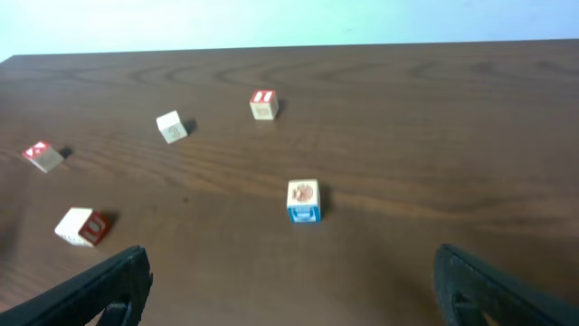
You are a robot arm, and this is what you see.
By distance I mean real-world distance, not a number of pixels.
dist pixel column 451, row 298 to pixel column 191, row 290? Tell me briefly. That's roughly 24.3 cm.
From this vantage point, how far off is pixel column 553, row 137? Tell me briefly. It's roughly 31.4 cm from the lens.
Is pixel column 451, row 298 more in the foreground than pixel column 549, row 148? Yes
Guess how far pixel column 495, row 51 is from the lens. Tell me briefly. The camera is 43.9 cm from pixel column 495, row 51.
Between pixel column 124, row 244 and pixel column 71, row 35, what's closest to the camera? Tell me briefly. Pixel column 124, row 244, it seems.
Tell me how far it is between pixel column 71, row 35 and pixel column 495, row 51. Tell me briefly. 91.3 cm or so.
